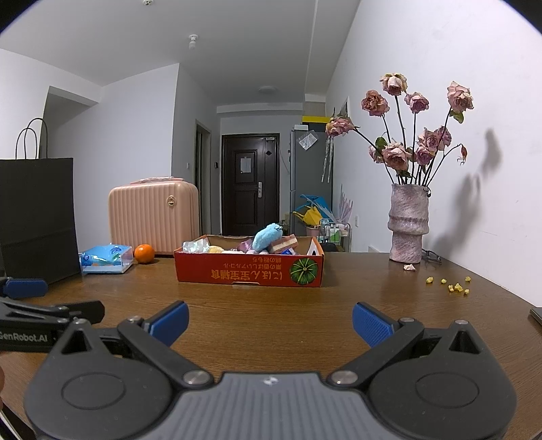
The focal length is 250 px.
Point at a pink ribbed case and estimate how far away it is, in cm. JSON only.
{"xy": [155, 211], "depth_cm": 71.7}
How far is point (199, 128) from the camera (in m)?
3.667
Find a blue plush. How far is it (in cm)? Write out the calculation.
Position in the image: (271, 233)
Endpoints: (252, 246), (281, 226)
Size in pixels = sqrt((281 - 252)^2 + (246 - 226)^2) = 35 px
Real size: about 8.4 cm
Depth = focal length * real size / size in pixels = 250 * 8.4 / 35 = 60.0 cm
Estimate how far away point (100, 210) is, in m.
2.898
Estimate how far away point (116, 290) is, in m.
0.472
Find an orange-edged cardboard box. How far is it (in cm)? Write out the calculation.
Position in the image: (288, 271)
Endpoints: (174, 261), (323, 261)
Size in pixels = 323 - 174 = 149 px
Real size: about 32.3 cm
Depth = focal length * real size / size in pixels = 250 * 32.3 / 149 = 54.2 cm
